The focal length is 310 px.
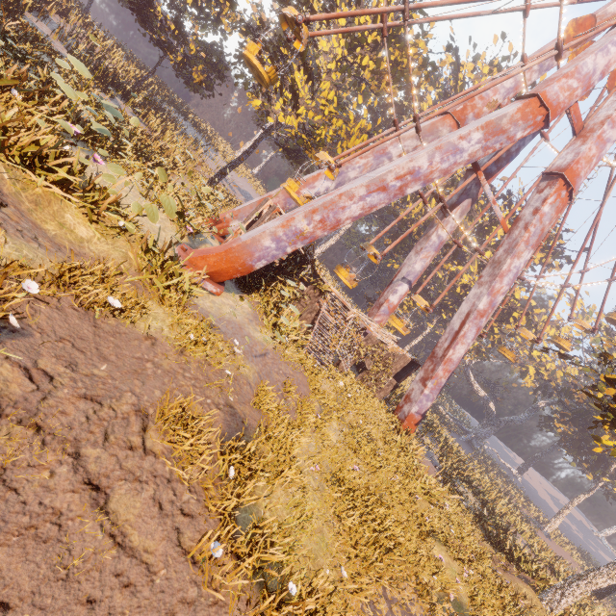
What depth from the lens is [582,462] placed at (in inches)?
1588

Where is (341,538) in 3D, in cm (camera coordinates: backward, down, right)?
(-710, 532, 77)

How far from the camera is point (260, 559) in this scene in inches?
178

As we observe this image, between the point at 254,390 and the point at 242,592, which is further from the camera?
the point at 254,390

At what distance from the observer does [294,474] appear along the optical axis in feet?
22.4

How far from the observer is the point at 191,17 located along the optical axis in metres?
27.9

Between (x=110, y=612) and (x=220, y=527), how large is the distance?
4.78 ft

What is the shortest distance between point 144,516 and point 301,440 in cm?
522

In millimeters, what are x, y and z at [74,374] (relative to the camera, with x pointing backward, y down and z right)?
(-4504, 978, -3413)

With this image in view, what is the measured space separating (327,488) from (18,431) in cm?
741

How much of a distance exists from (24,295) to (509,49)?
5429 centimetres

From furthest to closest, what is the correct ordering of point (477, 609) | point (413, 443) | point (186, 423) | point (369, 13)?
point (413, 443), point (369, 13), point (477, 609), point (186, 423)

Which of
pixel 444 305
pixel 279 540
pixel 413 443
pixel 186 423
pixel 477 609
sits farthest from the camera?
pixel 444 305

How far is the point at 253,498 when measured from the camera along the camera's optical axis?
4.92 meters

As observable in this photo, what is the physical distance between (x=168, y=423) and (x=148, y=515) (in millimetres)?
1459

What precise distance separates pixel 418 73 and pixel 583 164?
15028mm

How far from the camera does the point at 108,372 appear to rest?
16.6 feet

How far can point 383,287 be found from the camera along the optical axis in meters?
72.3

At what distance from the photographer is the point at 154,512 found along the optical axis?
3.97 meters

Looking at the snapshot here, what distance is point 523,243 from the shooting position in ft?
52.7

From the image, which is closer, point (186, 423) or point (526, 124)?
point (186, 423)

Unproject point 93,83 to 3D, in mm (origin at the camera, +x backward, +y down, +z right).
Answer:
(-19453, -14195, -13526)

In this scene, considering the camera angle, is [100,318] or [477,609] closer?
[100,318]
